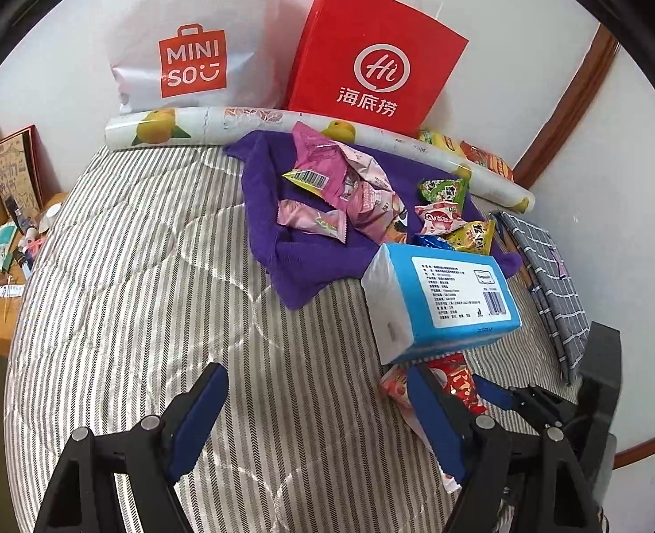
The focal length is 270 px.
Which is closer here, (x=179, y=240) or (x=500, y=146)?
(x=179, y=240)

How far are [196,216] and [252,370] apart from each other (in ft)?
0.55

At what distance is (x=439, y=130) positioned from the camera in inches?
21.41

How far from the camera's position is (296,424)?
168mm

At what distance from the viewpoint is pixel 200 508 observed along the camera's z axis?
0.358ft

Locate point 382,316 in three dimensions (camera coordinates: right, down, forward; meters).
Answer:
(0.046, 0.041, 0.219)

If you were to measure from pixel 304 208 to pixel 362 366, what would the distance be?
0.15 meters

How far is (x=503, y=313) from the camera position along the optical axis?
8.75 inches

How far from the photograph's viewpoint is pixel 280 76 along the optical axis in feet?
1.11

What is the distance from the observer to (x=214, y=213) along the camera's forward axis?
26.2cm

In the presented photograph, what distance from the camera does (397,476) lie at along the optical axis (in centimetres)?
16.1

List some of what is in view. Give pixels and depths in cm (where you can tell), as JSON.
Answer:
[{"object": "red paper bag", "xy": [376, 67], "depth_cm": 31.4}, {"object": "white Miniso bag", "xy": [190, 62]}, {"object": "purple towel", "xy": [279, 244], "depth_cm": 20.7}, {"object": "red packet", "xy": [458, 379], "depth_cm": 20.4}, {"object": "grey checked cloth", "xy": [549, 280]}, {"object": "rolled fruit-print sheet", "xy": [234, 124], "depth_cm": 30.3}]

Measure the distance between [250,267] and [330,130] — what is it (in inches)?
8.92

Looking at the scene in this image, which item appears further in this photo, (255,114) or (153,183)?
(255,114)

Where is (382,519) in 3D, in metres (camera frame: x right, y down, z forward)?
(0.045, 0.188, 0.135)

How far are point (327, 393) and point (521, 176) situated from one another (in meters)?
0.83

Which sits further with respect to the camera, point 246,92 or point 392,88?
point 392,88

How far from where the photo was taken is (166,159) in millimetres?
292
